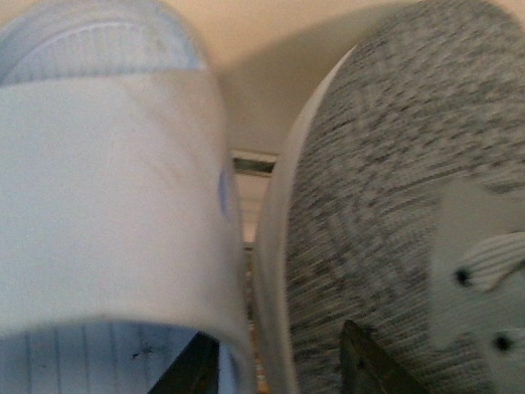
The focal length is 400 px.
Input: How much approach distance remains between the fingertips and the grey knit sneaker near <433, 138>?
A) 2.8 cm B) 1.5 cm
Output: A)
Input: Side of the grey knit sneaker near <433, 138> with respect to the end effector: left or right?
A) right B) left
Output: A)
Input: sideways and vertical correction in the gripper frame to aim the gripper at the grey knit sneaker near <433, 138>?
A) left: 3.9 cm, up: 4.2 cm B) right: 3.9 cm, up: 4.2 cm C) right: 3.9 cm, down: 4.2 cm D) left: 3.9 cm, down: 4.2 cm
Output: B)
